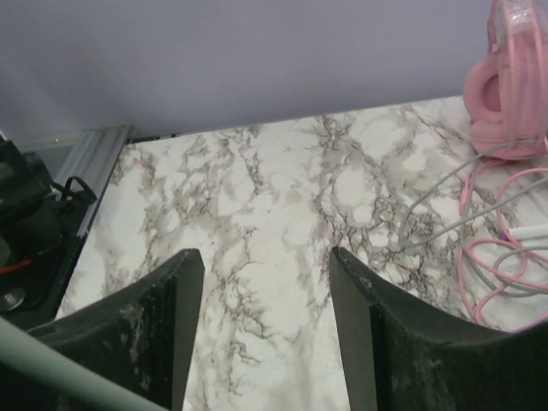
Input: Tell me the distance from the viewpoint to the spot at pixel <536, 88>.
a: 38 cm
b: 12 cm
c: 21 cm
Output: a
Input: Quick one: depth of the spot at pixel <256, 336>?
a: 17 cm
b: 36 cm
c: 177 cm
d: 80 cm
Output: b
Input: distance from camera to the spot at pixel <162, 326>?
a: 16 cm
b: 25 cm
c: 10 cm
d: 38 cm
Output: c
